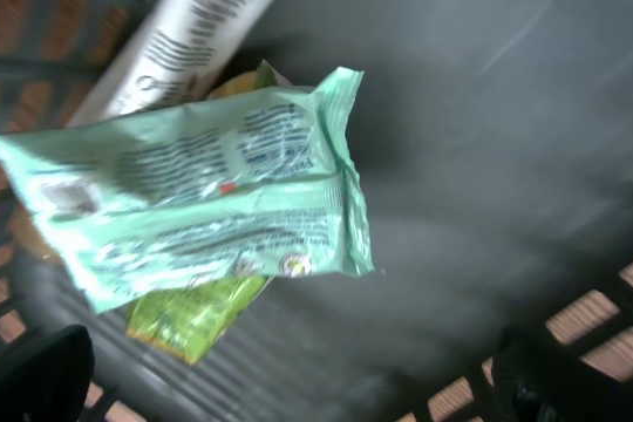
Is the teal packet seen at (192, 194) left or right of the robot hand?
left
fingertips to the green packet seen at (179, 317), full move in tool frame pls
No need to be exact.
left 5 centimetres / down 4 centimetres / forward 6 centimetres
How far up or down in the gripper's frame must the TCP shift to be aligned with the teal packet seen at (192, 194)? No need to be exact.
up 2 centimetres
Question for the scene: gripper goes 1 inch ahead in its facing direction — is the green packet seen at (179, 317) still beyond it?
yes
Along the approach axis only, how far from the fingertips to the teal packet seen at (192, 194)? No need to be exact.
5 centimetres
